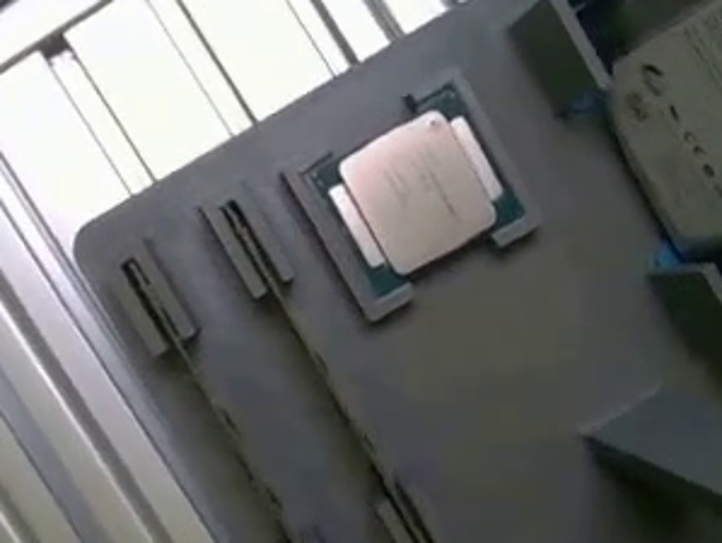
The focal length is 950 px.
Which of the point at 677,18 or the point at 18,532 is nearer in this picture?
the point at 677,18

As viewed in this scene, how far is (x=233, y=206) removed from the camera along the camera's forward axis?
0.295 metres

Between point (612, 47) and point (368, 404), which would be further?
point (368, 404)

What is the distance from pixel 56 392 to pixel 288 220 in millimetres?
99

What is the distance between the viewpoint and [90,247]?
31.3 cm

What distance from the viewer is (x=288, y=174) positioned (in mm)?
307

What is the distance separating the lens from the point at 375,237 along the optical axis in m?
0.308

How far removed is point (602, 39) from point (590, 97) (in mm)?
17

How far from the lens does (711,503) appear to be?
0.252m

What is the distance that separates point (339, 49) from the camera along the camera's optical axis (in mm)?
333

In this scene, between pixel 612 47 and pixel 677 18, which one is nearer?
pixel 677 18

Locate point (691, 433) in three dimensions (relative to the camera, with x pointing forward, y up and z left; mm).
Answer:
(285, -47, -93)

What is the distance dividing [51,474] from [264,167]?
129 mm

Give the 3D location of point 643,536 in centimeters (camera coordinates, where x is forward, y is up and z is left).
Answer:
(33.0, -8.9, -9.3)

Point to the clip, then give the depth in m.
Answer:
(409, 534), 0.305 m

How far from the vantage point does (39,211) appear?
0.316 meters

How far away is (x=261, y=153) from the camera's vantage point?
0.318 m

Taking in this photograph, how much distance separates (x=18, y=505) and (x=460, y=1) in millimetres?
230
